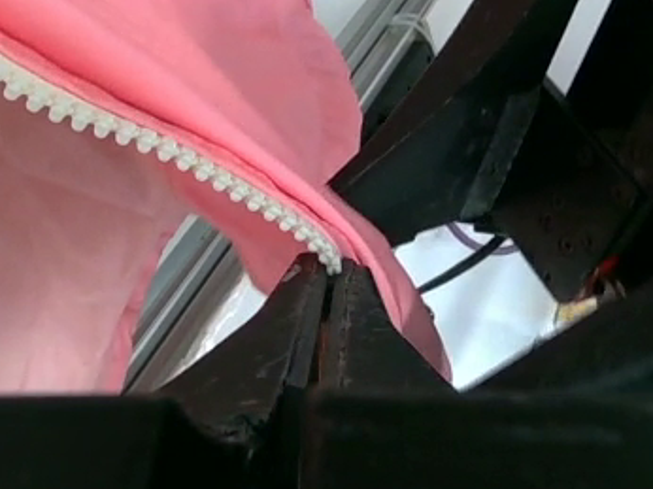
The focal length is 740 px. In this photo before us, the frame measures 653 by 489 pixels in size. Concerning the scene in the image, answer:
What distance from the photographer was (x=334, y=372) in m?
0.089

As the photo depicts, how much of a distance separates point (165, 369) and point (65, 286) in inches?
3.78

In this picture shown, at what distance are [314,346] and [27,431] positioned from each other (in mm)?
66

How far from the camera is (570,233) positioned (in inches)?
7.90

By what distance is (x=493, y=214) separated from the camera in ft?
0.744

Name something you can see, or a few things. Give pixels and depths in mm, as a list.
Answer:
- white zipper teeth (44, 97): 137 mm

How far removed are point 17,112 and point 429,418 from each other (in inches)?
10.16

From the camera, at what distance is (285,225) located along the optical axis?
0.142m

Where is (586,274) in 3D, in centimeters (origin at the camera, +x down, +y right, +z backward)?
(0.8, 7.0, -19.7)

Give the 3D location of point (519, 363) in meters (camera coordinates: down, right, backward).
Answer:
(0.025, 0.041, -0.156)

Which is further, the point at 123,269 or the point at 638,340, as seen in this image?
the point at 123,269

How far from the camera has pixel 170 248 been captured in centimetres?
37.3

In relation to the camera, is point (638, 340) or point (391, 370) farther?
point (638, 340)

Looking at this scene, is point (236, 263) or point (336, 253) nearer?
point (336, 253)

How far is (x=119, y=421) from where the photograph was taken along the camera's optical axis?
0.035 metres

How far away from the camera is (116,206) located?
29.4cm

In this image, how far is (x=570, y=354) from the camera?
0.151 metres
